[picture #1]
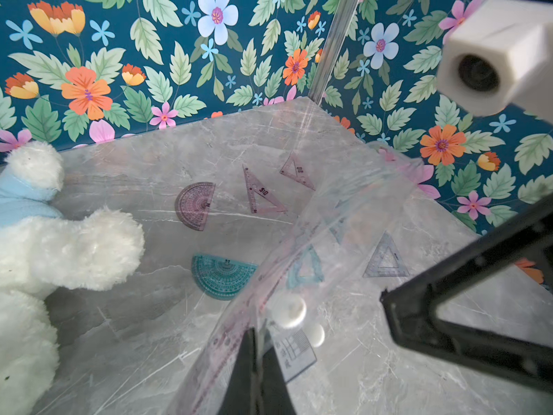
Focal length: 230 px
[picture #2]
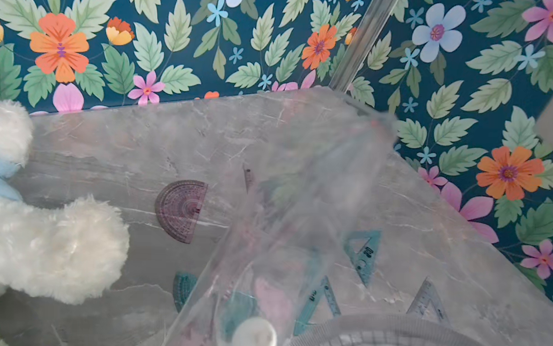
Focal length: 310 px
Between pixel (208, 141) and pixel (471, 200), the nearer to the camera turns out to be pixel (208, 141).
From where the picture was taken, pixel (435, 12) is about 66.6 cm away.
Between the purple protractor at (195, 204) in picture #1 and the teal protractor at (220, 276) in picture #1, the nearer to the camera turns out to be the teal protractor.
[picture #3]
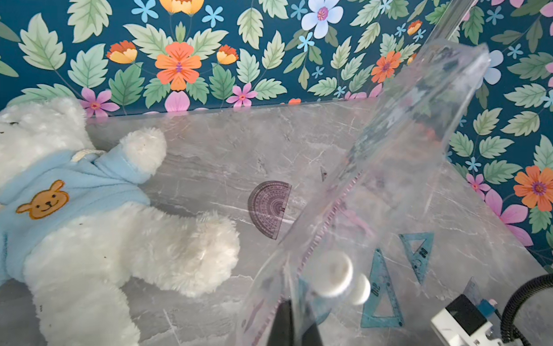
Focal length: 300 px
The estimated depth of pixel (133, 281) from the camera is 35.9 cm.
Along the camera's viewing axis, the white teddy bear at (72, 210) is 28.8 cm out.
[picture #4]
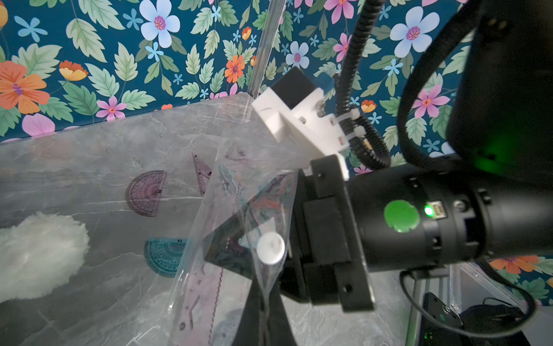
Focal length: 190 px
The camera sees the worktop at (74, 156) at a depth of 36.0 cm.
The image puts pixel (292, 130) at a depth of 14.9 cm.
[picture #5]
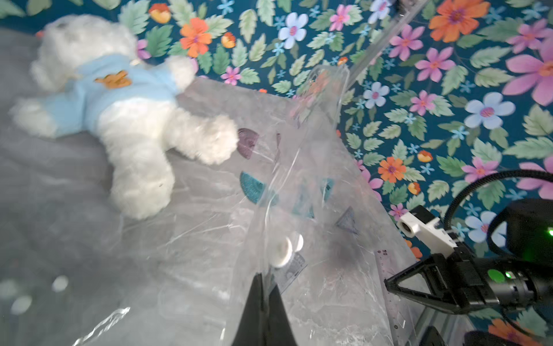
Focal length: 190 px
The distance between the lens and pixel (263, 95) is 63.8 cm.
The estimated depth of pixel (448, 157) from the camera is 59.9 cm.
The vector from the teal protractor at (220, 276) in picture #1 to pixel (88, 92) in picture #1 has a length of 37.4 cm.
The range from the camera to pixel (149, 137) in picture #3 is 32.7 cm.
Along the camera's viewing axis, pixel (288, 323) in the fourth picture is 6.5 cm out.
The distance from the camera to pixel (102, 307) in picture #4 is 24.8 cm.
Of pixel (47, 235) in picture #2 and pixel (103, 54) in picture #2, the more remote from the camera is pixel (103, 54) in picture #2.
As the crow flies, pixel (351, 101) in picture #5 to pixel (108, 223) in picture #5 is 86.3 cm.
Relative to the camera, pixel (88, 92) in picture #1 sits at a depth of 37.8 cm.
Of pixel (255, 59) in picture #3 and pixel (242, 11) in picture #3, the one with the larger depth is pixel (255, 59) in picture #3.
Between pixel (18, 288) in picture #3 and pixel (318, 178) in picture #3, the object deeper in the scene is pixel (318, 178) in picture #3.
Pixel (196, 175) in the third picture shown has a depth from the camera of 46.5 cm.
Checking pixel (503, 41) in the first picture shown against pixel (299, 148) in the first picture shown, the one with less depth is pixel (503, 41) in the first picture shown.
